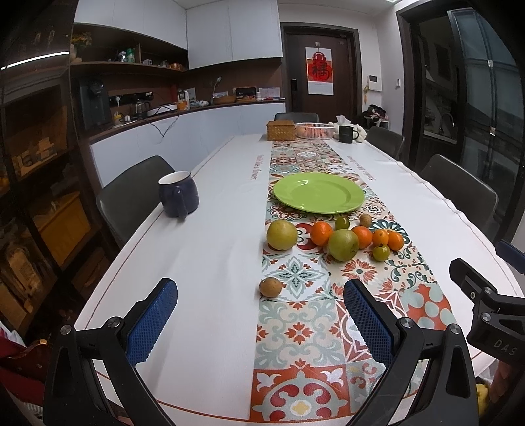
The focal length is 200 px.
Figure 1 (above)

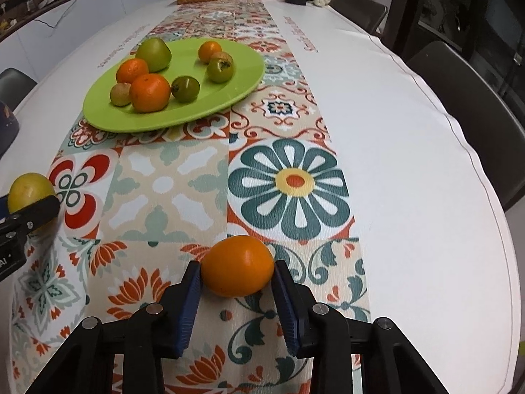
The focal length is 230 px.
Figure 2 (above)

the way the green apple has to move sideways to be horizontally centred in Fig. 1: left.
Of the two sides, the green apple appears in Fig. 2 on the left.
